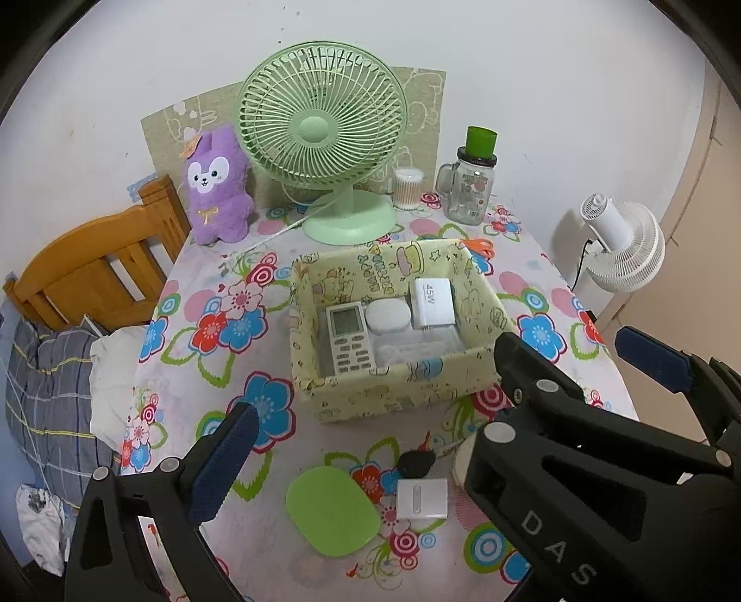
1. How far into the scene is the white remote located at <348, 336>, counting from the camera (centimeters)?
It's roughly 31.7 centimeters from the lens.
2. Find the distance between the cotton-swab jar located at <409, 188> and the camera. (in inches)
The camera is 19.4 inches from the cotton-swab jar located at <409, 188>.
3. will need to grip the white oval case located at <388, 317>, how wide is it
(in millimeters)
55 millimeters wide.
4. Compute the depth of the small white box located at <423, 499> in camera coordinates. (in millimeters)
That's 216 millimeters.
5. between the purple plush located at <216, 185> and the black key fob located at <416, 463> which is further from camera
The purple plush is deeper.
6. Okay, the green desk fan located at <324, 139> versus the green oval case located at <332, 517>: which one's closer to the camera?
The green oval case is nearer.
